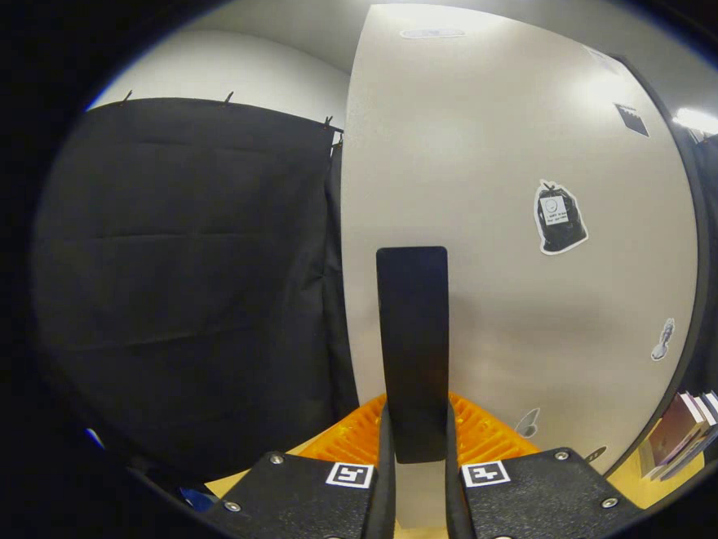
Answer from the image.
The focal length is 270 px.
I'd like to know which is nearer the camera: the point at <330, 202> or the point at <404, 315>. The point at <404, 315>.
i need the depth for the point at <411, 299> 4.7 in.
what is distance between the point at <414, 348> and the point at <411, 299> 1.1 in.
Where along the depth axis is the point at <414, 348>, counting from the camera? 4.7 in.
